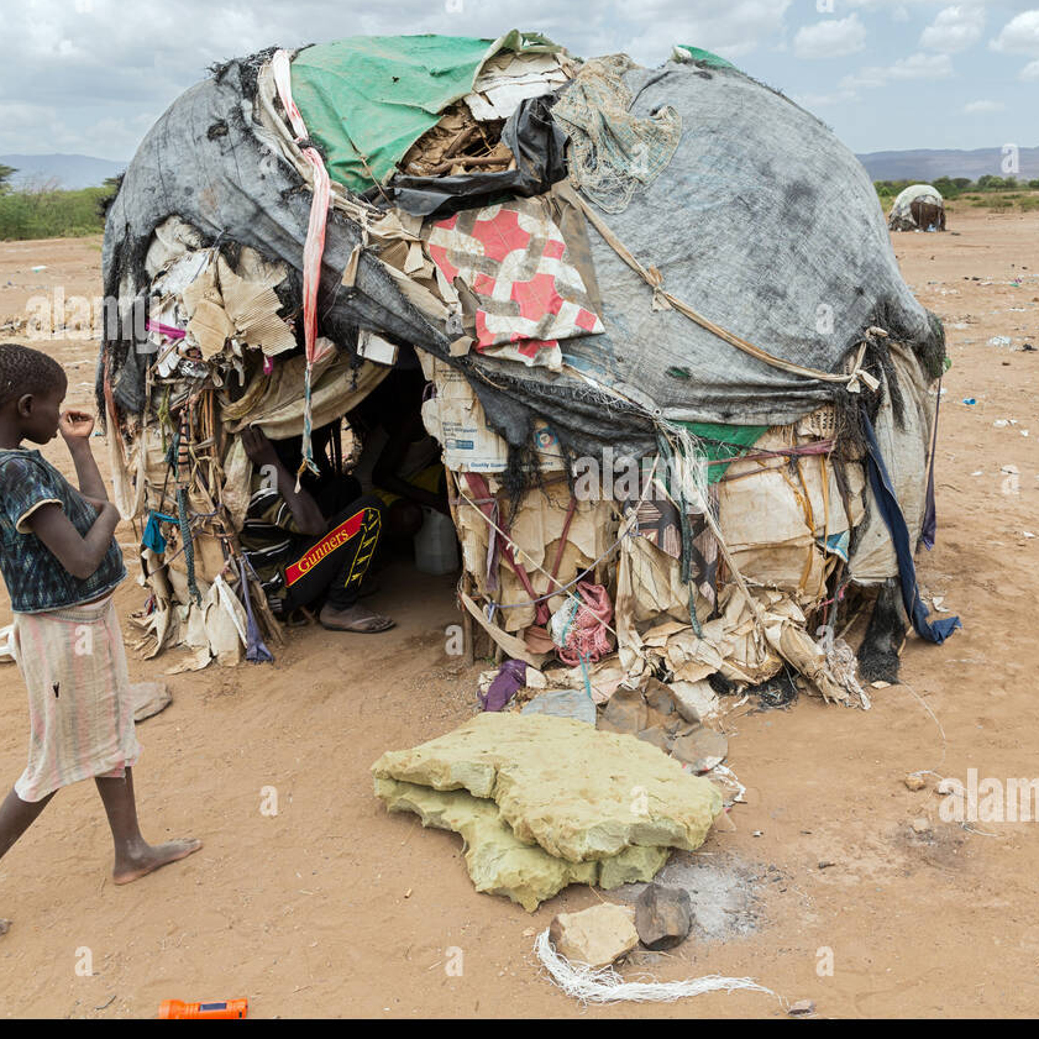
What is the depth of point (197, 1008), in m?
2.957
